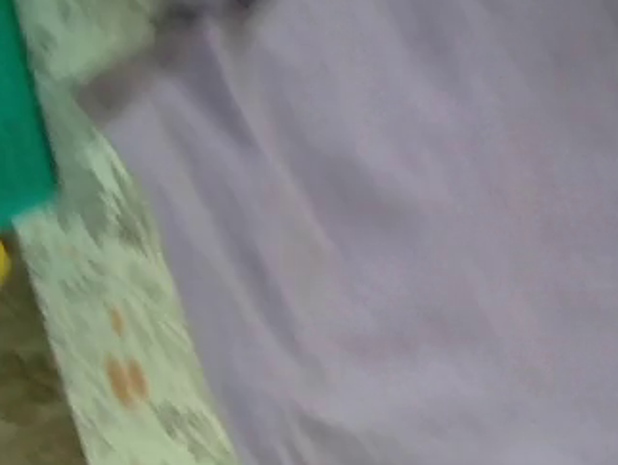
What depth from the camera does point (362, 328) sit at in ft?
0.836

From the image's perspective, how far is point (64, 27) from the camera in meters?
0.437

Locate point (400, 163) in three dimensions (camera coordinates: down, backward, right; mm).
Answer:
(-21, -225, 28)

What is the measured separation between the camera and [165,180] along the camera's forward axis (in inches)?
12.86

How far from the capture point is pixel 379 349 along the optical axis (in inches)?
9.90

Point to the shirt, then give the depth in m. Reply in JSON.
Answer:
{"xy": [609, 169], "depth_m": 0.169}

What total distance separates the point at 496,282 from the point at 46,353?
1.989 ft

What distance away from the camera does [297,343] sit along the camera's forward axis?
0.947 feet

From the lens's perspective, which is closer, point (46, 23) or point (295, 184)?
point (295, 184)

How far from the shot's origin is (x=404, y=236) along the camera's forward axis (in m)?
0.230

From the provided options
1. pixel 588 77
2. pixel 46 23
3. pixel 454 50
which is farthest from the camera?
pixel 46 23

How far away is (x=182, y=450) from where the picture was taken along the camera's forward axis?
45.7 cm

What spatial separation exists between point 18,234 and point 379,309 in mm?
470

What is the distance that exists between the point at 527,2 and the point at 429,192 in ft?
0.207

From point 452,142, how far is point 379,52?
1.44 inches

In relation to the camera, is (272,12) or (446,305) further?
(272,12)

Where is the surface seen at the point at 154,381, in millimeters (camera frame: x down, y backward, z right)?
(90, -467, -91)

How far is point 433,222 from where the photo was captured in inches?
8.69
